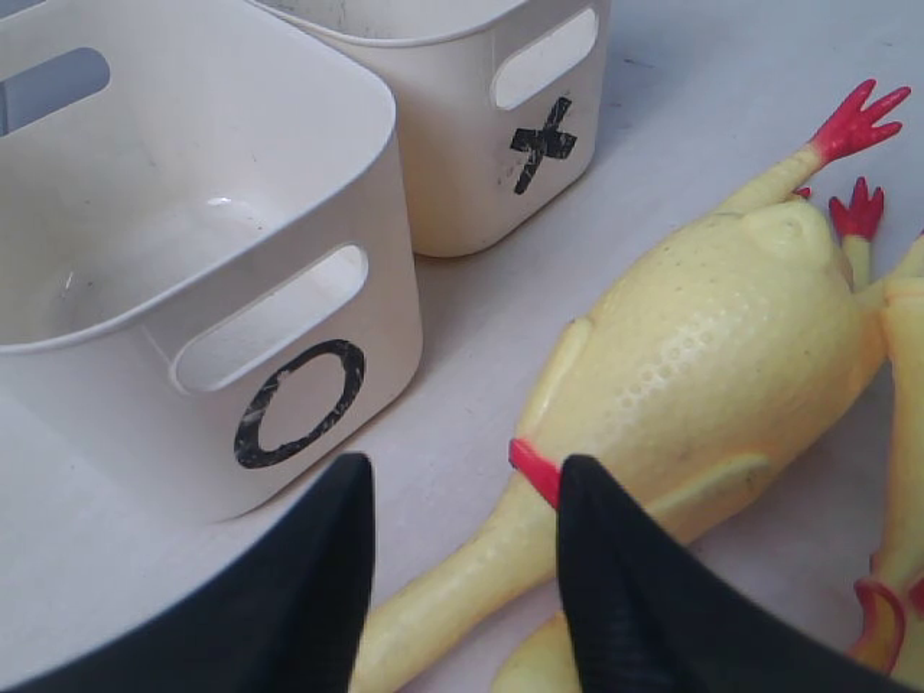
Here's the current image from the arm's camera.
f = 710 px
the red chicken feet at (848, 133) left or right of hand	right
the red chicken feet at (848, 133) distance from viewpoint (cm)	29.8
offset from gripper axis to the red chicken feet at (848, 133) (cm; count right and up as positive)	[16.0, 3.8]
